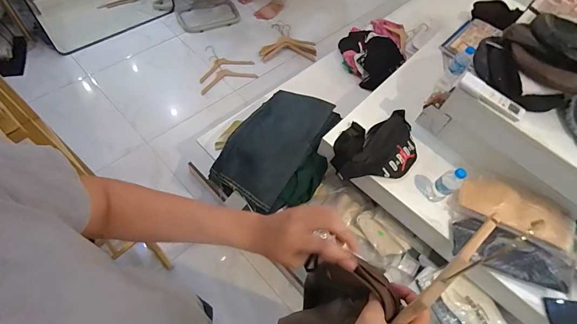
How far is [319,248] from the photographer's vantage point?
0.367 metres

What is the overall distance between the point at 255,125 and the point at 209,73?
0.940 metres

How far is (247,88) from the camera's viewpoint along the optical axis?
6.433ft

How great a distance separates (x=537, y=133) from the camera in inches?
34.84

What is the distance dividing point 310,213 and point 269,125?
86.9cm

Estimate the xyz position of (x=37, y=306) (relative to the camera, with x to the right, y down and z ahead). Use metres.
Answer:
(-0.171, 0.099, 0.222)

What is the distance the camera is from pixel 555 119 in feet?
2.973

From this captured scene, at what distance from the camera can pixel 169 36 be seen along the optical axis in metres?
2.094

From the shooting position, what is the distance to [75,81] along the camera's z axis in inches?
73.01

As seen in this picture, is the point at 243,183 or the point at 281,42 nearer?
the point at 243,183

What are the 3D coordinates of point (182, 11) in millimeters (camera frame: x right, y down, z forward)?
(-711, -1016, 2201)

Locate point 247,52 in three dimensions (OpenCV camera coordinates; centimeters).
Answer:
(-25.9, -69.4, 207.4)

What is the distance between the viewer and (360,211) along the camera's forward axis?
1238 mm

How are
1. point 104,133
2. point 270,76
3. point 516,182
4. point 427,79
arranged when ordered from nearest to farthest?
point 516,182 → point 427,79 → point 104,133 → point 270,76

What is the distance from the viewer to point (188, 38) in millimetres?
2079

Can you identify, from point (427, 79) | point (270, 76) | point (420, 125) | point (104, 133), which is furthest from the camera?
point (270, 76)

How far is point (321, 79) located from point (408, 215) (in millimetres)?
892

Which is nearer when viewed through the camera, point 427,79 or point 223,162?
point 223,162

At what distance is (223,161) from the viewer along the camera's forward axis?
118.1 centimetres

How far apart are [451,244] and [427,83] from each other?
0.664 meters

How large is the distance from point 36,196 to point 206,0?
217.5 cm

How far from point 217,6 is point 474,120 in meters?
1.801

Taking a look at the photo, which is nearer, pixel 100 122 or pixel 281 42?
pixel 100 122
